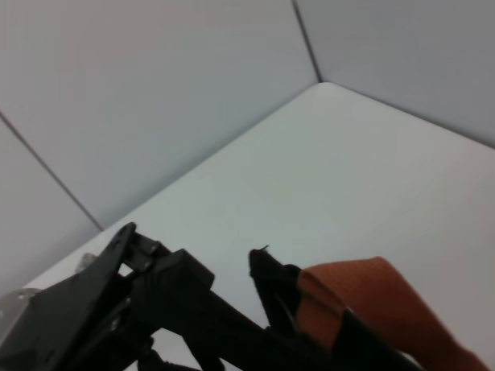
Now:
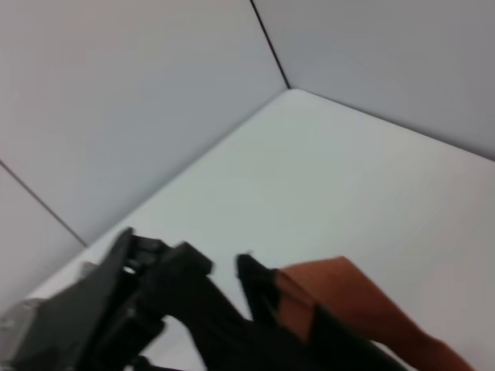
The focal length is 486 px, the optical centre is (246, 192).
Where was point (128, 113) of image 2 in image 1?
[153, 97]
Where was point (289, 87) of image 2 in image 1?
[320, 80]
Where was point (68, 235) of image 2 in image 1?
[84, 217]
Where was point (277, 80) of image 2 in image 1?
[308, 73]
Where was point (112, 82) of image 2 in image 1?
[138, 63]
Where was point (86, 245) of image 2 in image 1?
[101, 229]
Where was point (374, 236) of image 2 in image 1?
[402, 240]
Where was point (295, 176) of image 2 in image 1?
[321, 173]
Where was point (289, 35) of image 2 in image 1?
[324, 25]
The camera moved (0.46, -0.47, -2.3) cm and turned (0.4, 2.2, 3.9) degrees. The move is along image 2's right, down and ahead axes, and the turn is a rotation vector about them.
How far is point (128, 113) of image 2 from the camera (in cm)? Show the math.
Match in image 1: (153, 97)
Lens distortion: small
With the camera's turn undone = (153, 97) rotated by (-0.4, -2.2, -3.9) degrees = (127, 107)
Parallax in y = 107 - 113 = -6 px, too small to triangulate
Depth ~ 67.6 cm
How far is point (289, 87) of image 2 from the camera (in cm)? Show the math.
Match in image 1: (320, 80)
Lens distortion: small
With the camera's turn undone = (320, 80) rotated by (-0.4, -2.2, -3.9) degrees = (293, 80)
Parallax in y = 80 - 87 = -7 px, too small to triangulate
Depth ~ 81.4 cm
